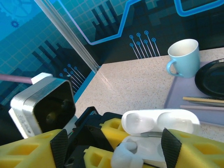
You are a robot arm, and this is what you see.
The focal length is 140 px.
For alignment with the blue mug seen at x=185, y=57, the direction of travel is right.
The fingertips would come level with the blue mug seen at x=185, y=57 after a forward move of 311 millimeters.
